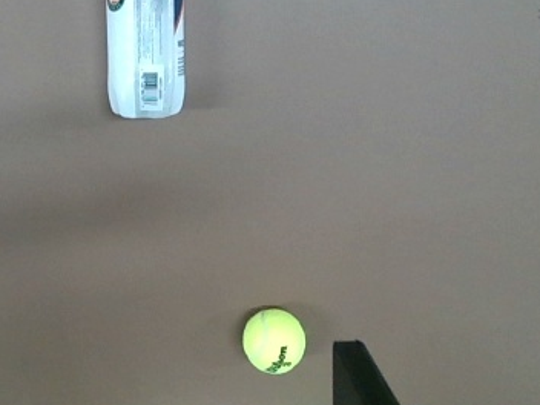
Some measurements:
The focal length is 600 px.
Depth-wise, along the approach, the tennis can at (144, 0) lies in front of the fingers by 15.5 in.
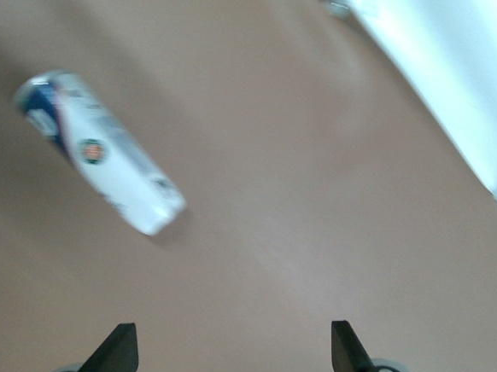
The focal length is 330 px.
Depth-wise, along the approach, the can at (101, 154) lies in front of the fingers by 9.6 in.
